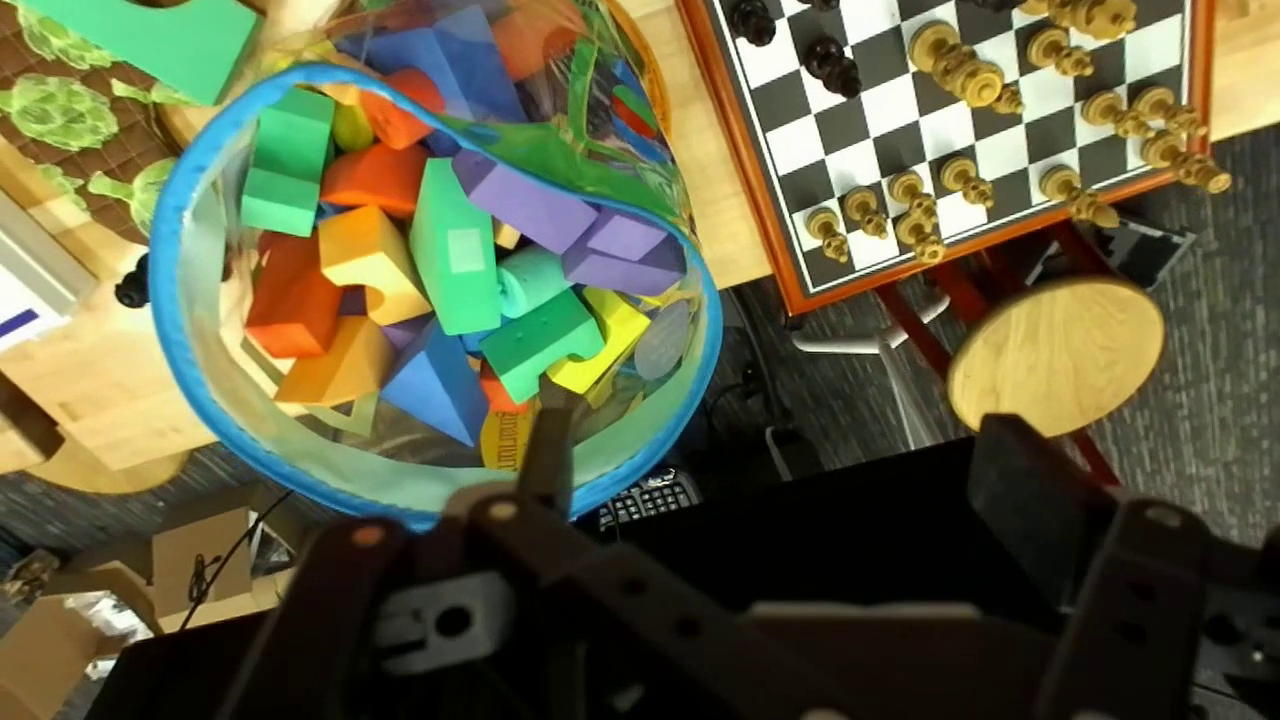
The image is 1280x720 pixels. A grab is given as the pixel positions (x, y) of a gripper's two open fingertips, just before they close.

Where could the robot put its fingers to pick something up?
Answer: [[942, 107], [991, 42]]

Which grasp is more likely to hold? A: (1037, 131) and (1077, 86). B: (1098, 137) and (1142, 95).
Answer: B

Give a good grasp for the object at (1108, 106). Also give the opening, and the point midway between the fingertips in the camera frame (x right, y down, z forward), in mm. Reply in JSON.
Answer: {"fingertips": [[1087, 147], [1158, 89]], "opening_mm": 58, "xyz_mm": [366, -184, 558]}

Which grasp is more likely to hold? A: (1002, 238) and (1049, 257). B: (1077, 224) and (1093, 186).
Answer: B

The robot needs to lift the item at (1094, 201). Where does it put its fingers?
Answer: [[1069, 225], [1110, 185]]

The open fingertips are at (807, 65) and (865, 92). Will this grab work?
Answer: Yes

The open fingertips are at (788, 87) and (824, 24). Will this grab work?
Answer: No

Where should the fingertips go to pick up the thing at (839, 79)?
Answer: [[802, 61], [878, 84]]

